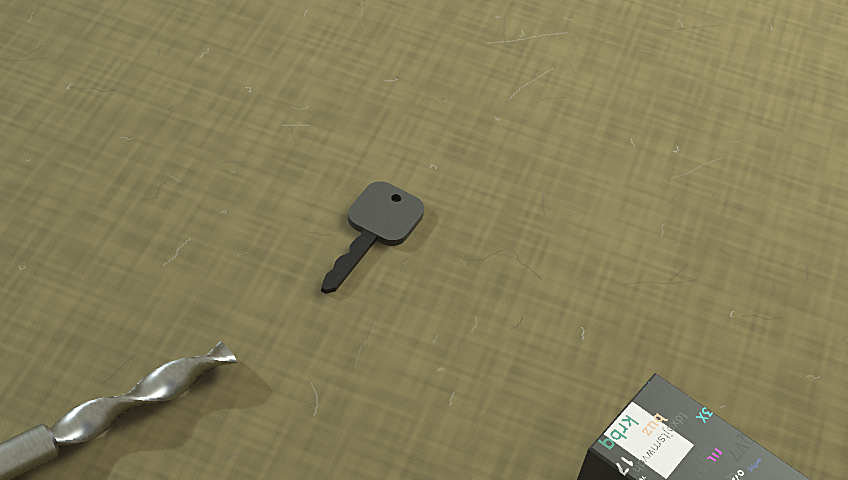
* **pixel x=655, y=347 camera range:** 51 cm
* **depth of pixel x=697, y=465:** 42 cm
* **sensor-to-key at x=375, y=226 distance:** 52 cm
* **pixel x=539, y=230 distance from viewpoint:** 54 cm
* **depth of pixel x=636, y=382:** 50 cm
* **pixel x=385, y=234 depth value:** 52 cm
